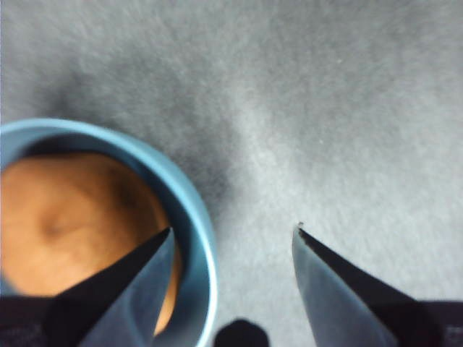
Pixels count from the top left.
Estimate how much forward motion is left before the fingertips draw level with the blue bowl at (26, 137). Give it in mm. The forward distance from the fingertips along the gripper's axis to the blue bowl is 11 mm.
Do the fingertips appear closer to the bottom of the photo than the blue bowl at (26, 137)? Yes.
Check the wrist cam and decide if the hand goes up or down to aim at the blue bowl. For the jaws to point directly at the blue bowl, the camera frame direction is up.
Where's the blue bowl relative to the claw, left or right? To reach the blue bowl, the hand has to go left.
